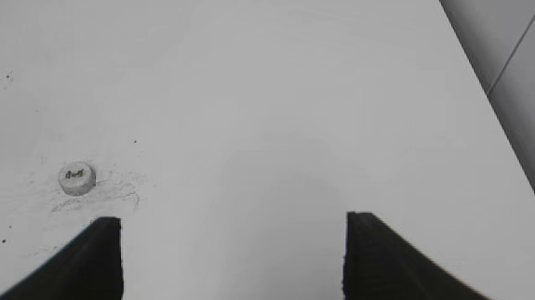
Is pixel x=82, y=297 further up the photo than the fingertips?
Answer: No
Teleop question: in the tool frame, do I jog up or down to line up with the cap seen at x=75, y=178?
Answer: Down
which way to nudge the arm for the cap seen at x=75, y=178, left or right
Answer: Left
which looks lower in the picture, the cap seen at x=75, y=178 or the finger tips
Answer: The finger tips
